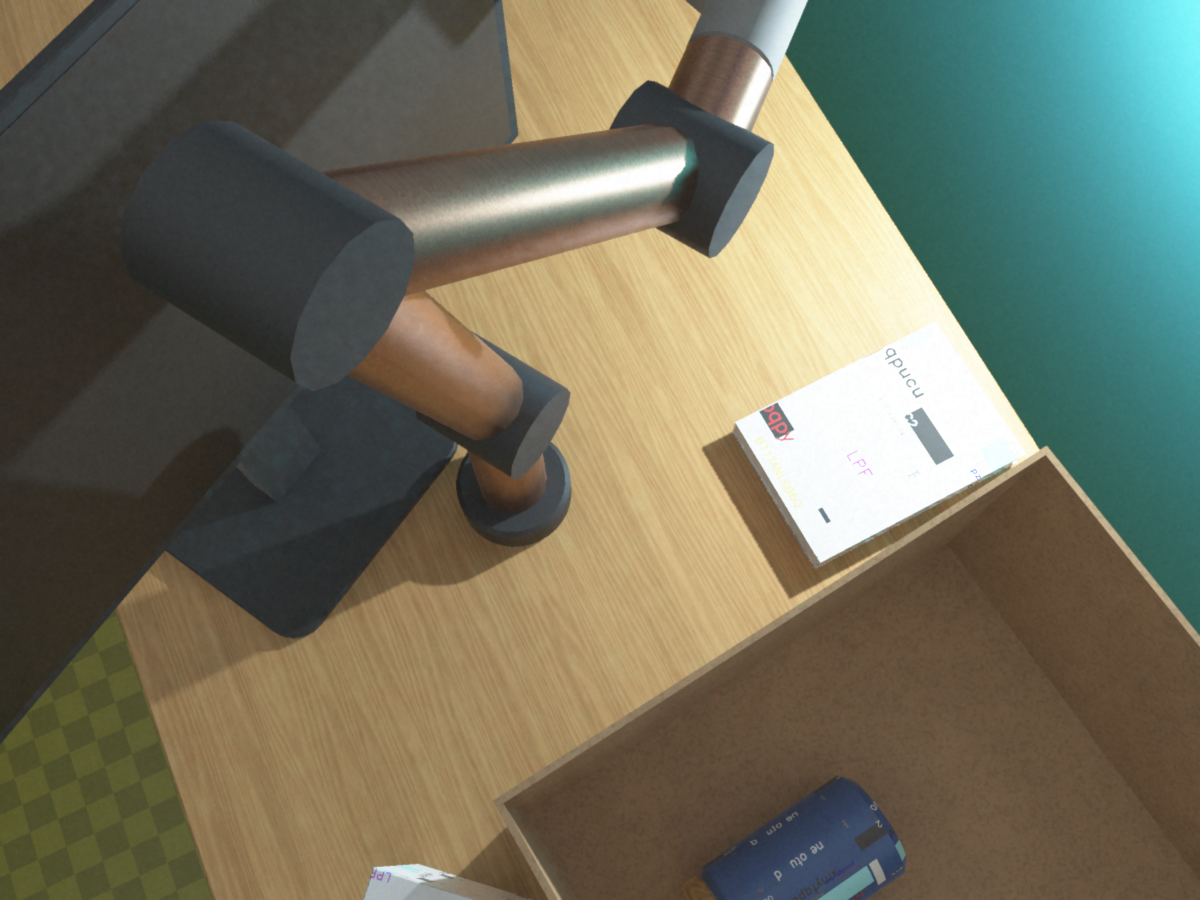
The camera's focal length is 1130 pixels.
- Does the book located at x=876, y=444 appear deeper in the image than the point at x=984, y=344?
- No.
- How far apart, point to point, are the point at x=1028, y=383 and the monitor located at x=159, y=381 in mm?
- Somewhere around 1086 mm.
- depth of the monitor located at x=159, y=381
[mm]
- Roughly 658 mm.
- Need depth of the point at x=880, y=378 from the camera. [mm]
- Approximately 935 mm.
